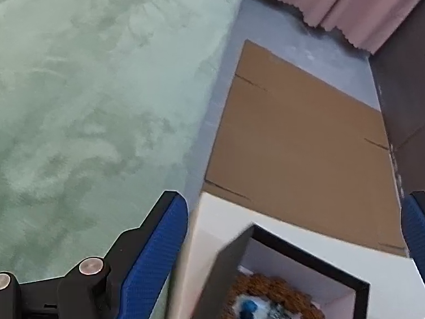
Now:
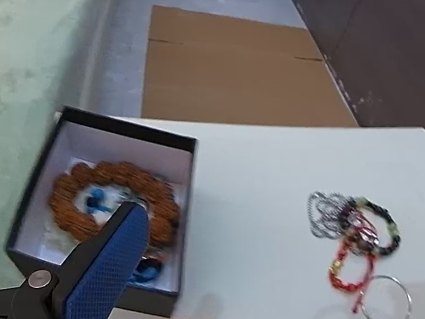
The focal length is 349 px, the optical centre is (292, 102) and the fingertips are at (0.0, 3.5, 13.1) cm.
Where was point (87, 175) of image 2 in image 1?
[246, 287]
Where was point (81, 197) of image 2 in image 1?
[235, 307]
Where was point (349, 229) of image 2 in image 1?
out of view
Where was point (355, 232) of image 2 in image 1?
out of view
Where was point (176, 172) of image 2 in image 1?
[326, 298]
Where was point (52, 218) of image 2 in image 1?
out of view
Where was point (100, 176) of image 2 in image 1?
[257, 290]
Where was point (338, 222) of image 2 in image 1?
out of view
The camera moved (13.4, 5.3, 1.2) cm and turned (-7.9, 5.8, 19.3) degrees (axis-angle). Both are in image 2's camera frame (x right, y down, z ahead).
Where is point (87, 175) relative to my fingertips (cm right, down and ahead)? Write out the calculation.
Same point in image 1: (246, 287)
Lens distortion: too large to triangulate
Depth ≈ 22.0 cm
Right of the camera ≈ -15.0 cm
Down from the camera ≈ 5.3 cm
Offset = (right, down, depth) - fingertips = (-15.0, 5.3, 22.0) - (0.0, 3.5, 13.1) = (-15.0, 1.8, 8.9) cm
Between the fingers? no
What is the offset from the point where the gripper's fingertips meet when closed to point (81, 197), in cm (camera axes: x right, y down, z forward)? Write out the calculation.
Same point in image 1: (235, 307)
Lens distortion: too large to triangulate
Depth ≈ 21.1 cm
Right of the camera ≈ -15.2 cm
Down from the camera ≈ 6.8 cm
Offset = (right, down, depth) - fingertips = (-15.2, 6.8, 21.1) - (0.0, 3.5, 13.1) = (-15.2, 3.3, 8.0) cm
Between the fingers? no
